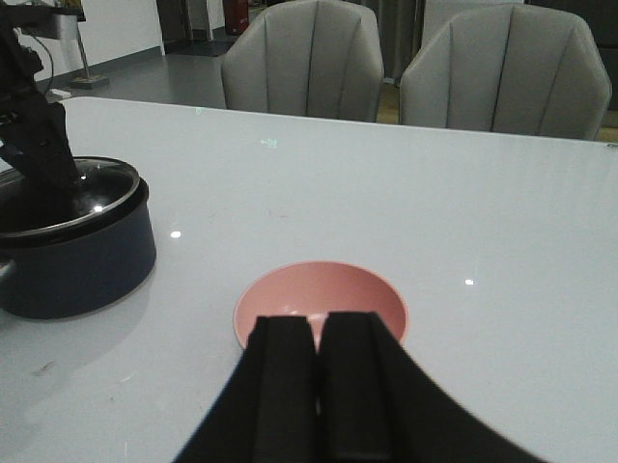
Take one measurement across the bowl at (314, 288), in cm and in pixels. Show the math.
Real span ≈ 13.1 cm
Edge pixels: (236, 305), (403, 301)
Apparent span = √((403 − 236)² + (305 − 301)²) = 167 px
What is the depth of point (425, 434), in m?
0.071
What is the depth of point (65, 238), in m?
0.405
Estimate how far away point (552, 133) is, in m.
1.150
